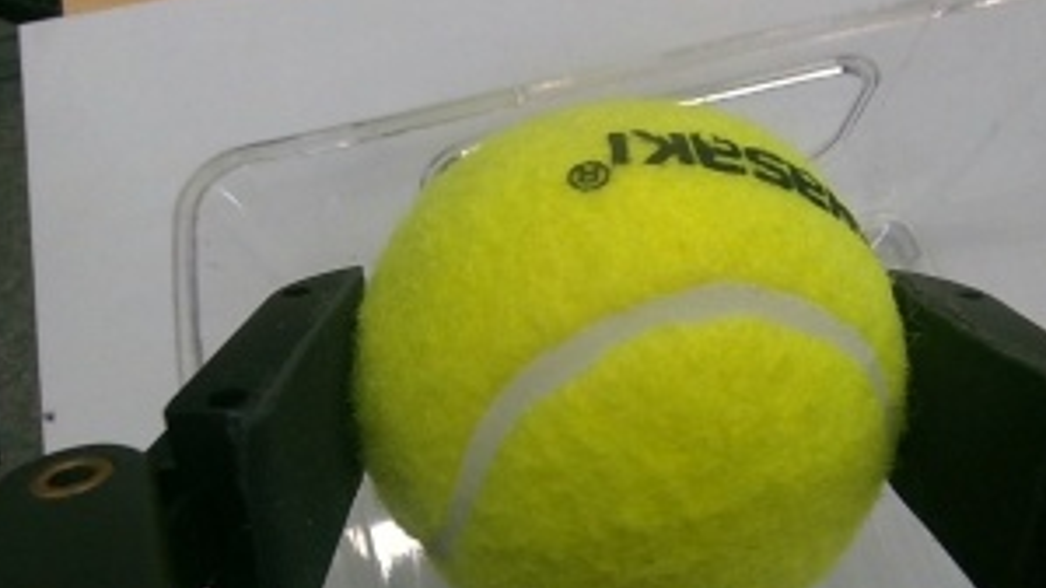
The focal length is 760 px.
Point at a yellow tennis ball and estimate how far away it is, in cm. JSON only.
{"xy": [627, 372], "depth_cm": 6.1}
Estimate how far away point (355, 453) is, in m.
0.094
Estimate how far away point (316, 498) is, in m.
0.084
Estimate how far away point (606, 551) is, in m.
0.068
